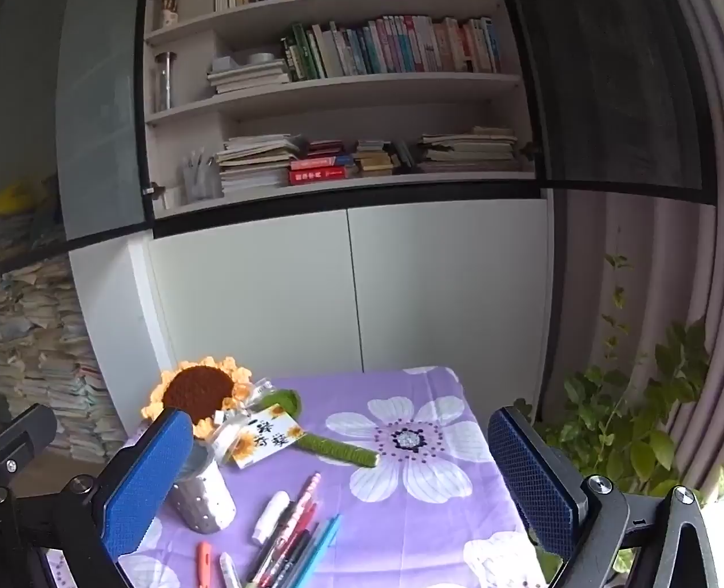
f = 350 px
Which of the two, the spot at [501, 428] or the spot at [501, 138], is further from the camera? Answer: the spot at [501, 138]
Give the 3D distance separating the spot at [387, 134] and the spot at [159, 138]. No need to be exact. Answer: 69 centimetres
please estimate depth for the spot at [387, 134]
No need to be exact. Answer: 105 centimetres
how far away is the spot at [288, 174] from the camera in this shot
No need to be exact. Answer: 83 centimetres
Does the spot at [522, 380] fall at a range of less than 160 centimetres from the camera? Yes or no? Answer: yes
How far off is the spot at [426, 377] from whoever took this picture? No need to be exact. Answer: 65 centimetres
